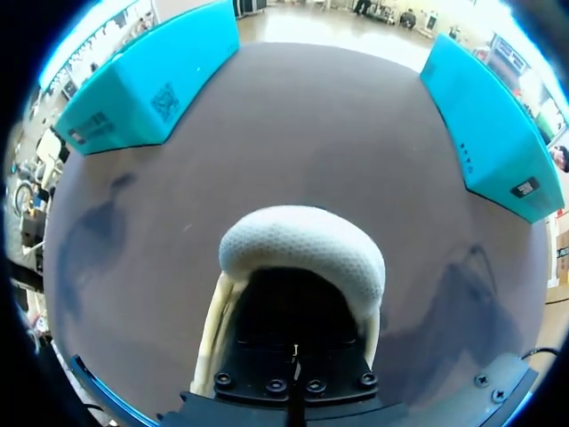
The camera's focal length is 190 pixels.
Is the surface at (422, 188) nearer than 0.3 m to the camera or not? yes
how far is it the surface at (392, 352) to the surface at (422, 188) 0.173 m
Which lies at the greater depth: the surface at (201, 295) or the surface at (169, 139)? the surface at (169, 139)
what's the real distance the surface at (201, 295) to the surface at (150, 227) 0.094 m
